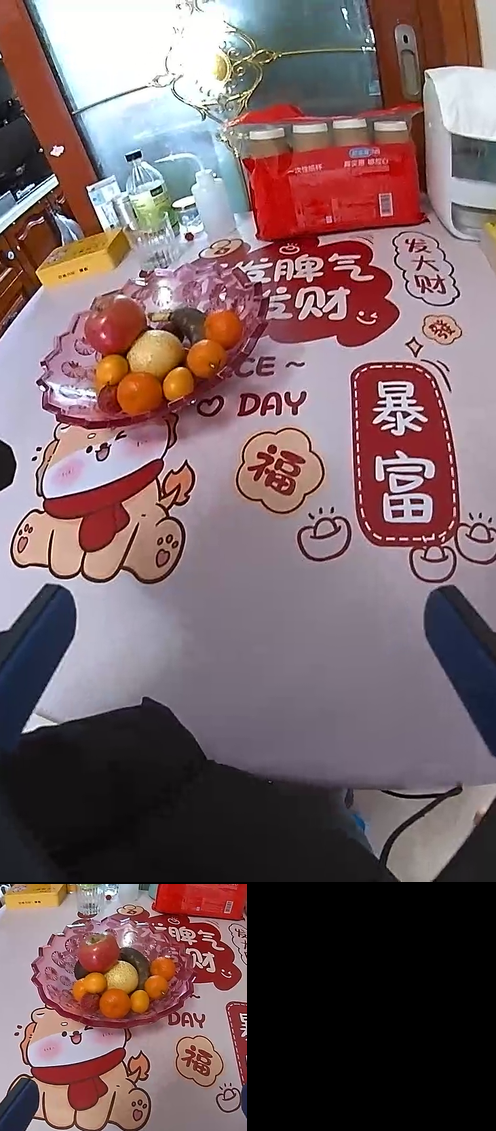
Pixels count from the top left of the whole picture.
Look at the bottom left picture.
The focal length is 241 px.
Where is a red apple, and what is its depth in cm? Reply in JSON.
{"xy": [98, 951], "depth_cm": 34.6}
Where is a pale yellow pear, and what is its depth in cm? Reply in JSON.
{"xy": [122, 978], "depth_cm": 36.8}
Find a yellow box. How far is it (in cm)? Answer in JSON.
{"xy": [35, 894], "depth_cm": 59.9}
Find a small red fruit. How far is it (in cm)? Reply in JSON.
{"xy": [90, 1002], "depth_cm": 35.5}
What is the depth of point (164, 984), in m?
0.39
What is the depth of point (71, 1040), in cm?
37.1
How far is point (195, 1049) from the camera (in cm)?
38.4
